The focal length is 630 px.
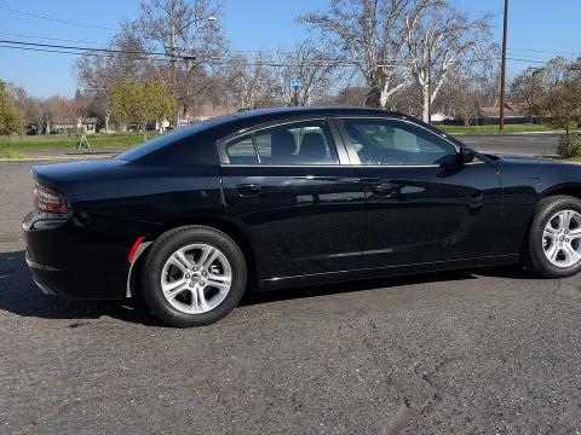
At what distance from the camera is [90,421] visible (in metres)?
3.06

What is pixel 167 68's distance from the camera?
6091 centimetres

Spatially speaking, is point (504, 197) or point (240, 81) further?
point (240, 81)

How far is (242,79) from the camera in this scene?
5472cm

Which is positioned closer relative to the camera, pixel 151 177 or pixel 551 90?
pixel 151 177

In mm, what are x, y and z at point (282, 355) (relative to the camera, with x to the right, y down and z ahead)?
(-49, 849, 3840)

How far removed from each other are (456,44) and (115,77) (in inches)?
1548

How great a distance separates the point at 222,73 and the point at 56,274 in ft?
188

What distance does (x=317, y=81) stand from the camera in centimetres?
4798

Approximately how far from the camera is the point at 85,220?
413cm

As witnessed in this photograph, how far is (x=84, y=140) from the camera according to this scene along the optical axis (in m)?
42.8

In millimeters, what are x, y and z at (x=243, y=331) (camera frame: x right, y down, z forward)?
(-319, 782, 4281)

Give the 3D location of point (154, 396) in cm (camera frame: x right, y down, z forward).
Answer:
(-72, 95, 331)

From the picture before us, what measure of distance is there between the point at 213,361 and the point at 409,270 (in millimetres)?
1877

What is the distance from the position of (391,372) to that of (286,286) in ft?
4.20

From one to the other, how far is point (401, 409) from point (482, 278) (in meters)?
2.68

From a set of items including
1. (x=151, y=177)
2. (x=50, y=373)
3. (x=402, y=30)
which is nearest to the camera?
(x=50, y=373)

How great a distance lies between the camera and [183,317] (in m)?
4.32

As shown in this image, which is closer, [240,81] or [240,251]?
[240,251]

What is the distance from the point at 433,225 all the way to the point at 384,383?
70.6 inches

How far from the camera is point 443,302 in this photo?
15.9 ft

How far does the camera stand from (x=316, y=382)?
3458 millimetres

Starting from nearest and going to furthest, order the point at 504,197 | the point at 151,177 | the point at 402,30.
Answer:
1. the point at 151,177
2. the point at 504,197
3. the point at 402,30
